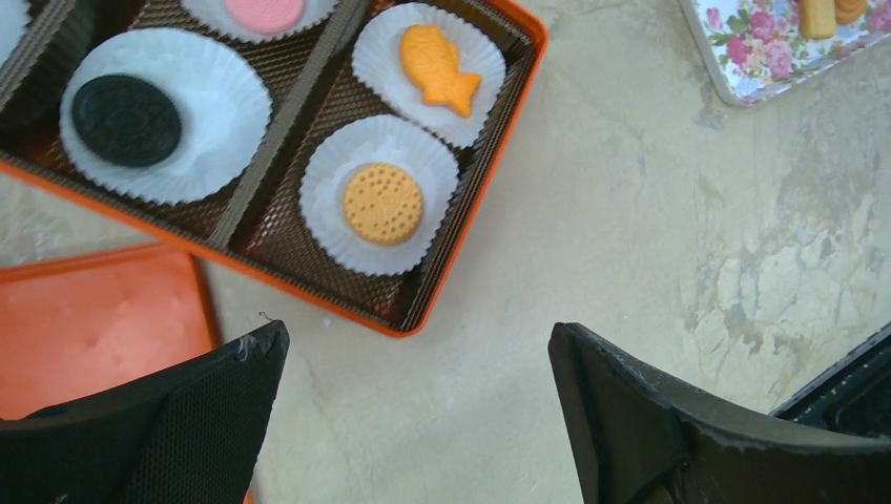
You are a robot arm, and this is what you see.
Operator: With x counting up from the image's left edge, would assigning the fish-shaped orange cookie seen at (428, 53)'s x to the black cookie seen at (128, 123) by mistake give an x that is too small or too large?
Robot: too large
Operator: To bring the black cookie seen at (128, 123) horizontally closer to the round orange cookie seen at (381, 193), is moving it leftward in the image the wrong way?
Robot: yes
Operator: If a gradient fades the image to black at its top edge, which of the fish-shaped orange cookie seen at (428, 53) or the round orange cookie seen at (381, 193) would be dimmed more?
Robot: the fish-shaped orange cookie
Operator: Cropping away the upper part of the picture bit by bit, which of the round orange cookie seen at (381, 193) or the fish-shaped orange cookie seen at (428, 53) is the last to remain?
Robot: the round orange cookie
